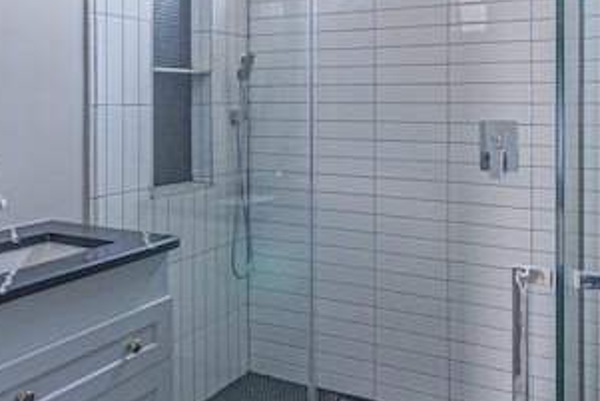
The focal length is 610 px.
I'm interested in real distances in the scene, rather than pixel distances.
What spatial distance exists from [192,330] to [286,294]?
359 mm

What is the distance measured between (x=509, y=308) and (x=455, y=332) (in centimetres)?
25

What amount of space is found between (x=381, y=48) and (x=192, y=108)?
2.92ft

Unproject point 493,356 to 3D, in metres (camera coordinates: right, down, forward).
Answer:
(0.77, 0.60, 2.53)

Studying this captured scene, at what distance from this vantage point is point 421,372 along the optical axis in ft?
8.88

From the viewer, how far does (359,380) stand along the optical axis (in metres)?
2.87

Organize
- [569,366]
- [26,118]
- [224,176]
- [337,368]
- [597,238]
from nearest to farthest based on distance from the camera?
[569,366]
[597,238]
[26,118]
[224,176]
[337,368]

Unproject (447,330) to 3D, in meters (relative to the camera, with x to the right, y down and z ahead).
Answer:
(0.61, 0.52, 2.63)

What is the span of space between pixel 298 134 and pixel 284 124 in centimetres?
7

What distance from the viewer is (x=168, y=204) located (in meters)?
2.26

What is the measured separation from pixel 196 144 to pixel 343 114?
2.51 feet

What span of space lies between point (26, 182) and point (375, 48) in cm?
149

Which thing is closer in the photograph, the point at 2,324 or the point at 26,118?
the point at 2,324

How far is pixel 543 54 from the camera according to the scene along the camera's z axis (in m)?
2.28

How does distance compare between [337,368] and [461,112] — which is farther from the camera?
[337,368]

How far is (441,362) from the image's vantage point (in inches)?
105

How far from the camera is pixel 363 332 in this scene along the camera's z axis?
111 inches

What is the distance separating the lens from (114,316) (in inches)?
63.0

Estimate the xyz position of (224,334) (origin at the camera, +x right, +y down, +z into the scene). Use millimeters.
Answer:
(-279, 480, 2364)

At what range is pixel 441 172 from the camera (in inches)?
99.9

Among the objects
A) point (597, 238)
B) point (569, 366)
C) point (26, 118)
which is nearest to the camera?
point (569, 366)

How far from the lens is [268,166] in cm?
221

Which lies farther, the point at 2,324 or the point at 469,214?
the point at 469,214
